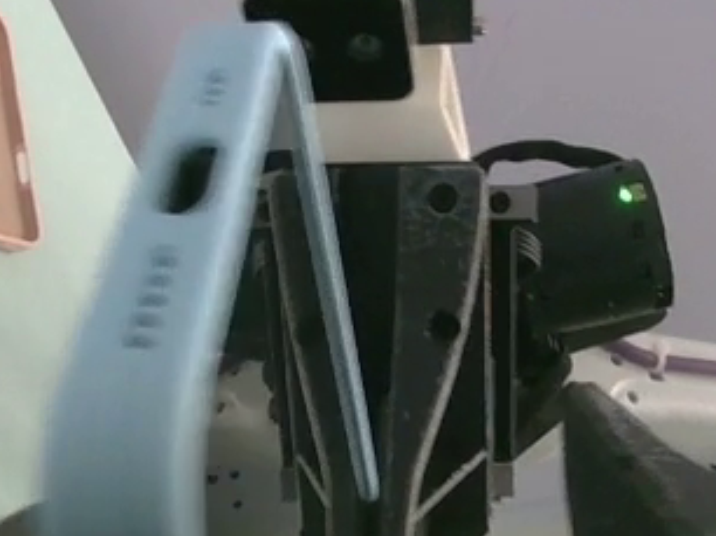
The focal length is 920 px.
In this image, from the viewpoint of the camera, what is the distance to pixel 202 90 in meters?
0.10

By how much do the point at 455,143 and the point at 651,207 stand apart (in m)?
0.10

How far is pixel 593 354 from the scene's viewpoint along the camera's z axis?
0.40 meters

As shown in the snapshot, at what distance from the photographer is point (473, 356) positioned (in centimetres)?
24.1

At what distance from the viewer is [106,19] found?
0.73 metres

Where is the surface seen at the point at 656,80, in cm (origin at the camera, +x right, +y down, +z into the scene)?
(24.4, -15.3, 73.5)

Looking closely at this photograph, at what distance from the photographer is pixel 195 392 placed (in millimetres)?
77

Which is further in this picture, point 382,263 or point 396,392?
point 382,263

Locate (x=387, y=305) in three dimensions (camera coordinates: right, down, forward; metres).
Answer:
(0.008, 0.010, 0.232)

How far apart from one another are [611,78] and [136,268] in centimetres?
71.0

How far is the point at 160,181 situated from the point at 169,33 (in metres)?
0.68

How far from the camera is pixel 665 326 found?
33.36 inches

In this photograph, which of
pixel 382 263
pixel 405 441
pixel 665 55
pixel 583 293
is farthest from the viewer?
pixel 665 55

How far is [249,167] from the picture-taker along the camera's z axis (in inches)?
3.68

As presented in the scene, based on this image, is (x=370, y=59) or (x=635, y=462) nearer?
(x=635, y=462)

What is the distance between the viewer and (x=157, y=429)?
0.243ft

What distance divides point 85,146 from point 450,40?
452mm

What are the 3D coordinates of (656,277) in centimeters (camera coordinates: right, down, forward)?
(10.3, 0.3, 30.9)

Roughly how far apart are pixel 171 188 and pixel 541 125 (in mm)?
701

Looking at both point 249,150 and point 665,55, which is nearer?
point 249,150

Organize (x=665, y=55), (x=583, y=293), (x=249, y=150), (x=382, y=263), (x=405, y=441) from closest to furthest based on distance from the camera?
(x=249, y=150), (x=405, y=441), (x=382, y=263), (x=583, y=293), (x=665, y=55)

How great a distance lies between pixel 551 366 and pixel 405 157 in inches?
5.30

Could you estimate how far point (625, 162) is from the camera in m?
0.32
